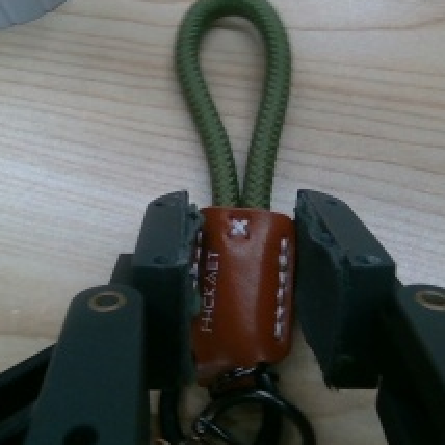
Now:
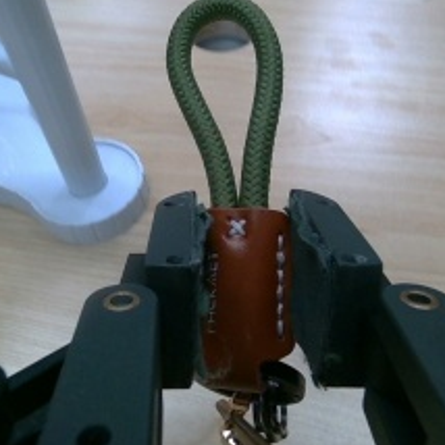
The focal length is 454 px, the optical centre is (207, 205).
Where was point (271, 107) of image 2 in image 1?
moved
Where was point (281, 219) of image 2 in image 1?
on the gripper
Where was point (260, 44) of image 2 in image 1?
moved
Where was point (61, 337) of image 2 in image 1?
out of view
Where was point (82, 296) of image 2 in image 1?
out of view
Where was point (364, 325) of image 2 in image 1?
on the gripper
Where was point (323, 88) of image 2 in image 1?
out of view
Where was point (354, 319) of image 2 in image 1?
on the gripper
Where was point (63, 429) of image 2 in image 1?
on the gripper
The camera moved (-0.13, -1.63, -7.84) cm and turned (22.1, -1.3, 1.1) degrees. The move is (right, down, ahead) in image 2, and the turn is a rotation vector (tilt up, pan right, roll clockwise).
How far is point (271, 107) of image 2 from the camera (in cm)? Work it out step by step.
Match in image 1: it moved, so can't triangulate
Depth by eye: about 10.1 cm
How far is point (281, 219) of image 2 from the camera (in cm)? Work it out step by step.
Match in image 1: it moves with the camera, so can't triangulate
Depth by eye: about 9.4 cm
